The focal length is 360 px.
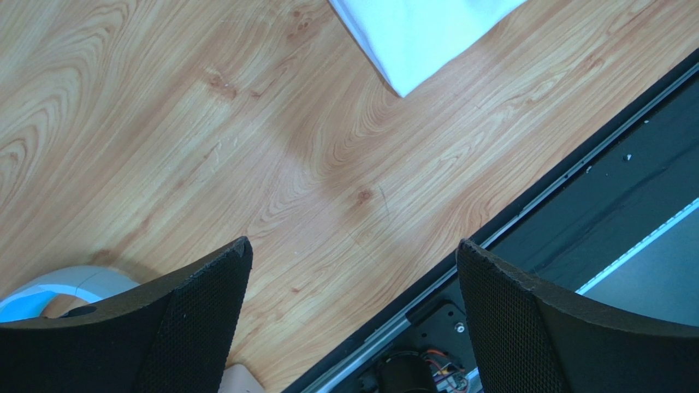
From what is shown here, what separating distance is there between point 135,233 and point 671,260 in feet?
1.963

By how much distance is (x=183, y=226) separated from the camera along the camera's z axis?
1.169ft

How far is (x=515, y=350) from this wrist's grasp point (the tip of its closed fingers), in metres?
0.074

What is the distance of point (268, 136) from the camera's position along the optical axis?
336 mm

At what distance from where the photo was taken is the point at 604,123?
14.15 inches

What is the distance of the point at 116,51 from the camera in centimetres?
30.2

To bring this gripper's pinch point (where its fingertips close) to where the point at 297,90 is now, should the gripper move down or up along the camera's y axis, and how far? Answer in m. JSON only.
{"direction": "up", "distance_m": 0.119}

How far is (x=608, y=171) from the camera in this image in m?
0.374

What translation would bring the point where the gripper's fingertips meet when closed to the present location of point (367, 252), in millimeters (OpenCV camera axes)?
(14, 38, 234)

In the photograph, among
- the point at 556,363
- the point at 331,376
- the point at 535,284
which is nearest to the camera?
the point at 556,363

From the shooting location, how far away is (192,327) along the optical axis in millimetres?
95

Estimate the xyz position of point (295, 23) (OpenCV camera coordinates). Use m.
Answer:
(-0.051, -0.154, 0.307)

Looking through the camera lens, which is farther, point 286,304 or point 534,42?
point 286,304

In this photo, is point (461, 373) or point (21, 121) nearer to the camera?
point (21, 121)

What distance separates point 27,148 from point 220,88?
0.186 meters

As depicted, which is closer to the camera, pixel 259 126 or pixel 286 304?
pixel 259 126

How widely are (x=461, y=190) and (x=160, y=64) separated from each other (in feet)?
1.009

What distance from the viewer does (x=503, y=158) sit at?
0.363 meters

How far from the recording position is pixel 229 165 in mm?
341

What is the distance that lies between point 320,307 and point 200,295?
12.43 inches

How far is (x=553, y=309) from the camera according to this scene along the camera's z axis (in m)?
0.076

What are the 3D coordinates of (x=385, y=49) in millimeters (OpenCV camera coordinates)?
(27, -132, 311)

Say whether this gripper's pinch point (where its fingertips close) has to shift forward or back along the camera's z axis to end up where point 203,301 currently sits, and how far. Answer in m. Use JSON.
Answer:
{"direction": "back", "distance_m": 0.048}

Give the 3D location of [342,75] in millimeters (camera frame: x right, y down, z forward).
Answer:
(-11, -114, 324)

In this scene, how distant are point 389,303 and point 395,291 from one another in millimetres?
17

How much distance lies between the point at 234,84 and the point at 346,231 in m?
0.178

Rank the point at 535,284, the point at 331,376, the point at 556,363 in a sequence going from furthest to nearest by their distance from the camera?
the point at 331,376 → the point at 535,284 → the point at 556,363
